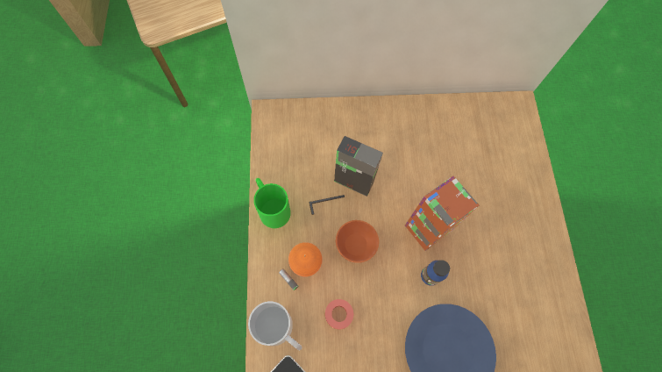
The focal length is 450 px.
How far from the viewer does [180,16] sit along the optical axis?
5.363 feet

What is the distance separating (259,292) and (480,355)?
471 mm

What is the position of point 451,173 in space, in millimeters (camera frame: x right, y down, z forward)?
(284, -31, 1069)

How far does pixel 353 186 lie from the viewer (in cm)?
102.4

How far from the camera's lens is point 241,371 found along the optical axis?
164.6 cm

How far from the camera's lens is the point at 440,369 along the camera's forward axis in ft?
3.005

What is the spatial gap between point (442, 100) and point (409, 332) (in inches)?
22.51

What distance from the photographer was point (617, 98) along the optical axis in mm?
2089

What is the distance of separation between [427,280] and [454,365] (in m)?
0.173

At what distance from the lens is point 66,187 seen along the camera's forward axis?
6.148 feet

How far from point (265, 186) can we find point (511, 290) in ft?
1.880

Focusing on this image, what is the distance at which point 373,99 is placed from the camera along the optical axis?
1.135 metres

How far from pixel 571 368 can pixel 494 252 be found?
0.263 metres

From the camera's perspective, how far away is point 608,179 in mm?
1948

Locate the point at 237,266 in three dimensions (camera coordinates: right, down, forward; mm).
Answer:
(-375, 319, 1778)

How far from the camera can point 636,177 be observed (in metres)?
1.954

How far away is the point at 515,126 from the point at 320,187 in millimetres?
507

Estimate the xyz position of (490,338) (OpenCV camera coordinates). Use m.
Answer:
(0.323, 0.308, 0.925)
